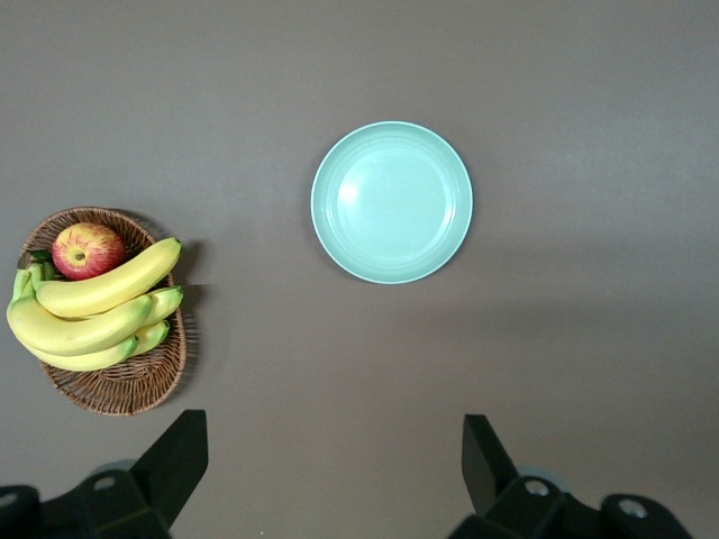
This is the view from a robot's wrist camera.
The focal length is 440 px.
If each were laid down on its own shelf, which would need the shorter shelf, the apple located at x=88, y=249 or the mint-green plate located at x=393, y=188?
The apple
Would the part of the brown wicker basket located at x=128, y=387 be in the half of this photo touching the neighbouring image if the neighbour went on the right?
No
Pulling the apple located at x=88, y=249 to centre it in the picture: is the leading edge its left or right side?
Right
